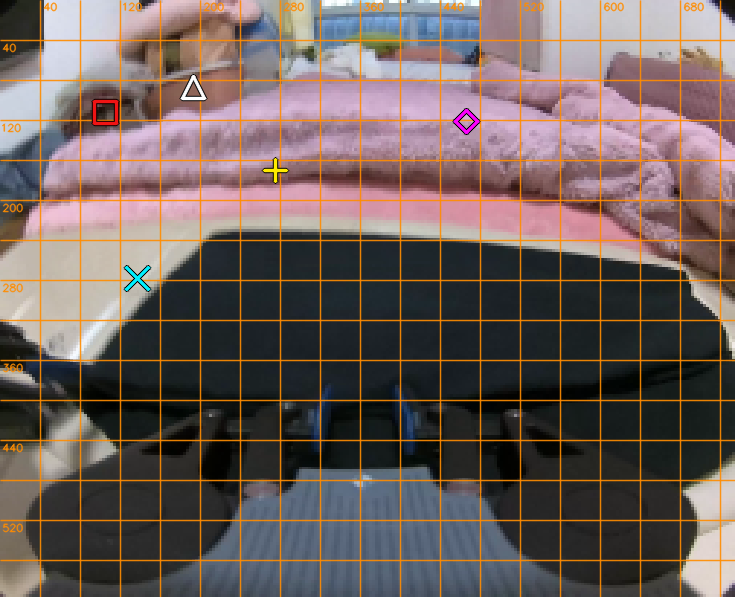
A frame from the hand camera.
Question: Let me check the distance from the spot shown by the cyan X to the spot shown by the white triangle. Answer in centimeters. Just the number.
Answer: 182.0

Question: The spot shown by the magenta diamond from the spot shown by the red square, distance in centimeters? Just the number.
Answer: 178.6

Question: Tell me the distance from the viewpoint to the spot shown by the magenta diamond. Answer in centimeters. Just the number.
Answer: 39.0

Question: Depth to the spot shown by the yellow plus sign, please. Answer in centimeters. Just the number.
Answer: 42.2

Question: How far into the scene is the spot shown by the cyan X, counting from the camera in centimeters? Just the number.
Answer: 30.4

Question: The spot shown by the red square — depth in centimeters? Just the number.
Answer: 115.0

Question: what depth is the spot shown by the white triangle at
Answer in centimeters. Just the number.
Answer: 146.1

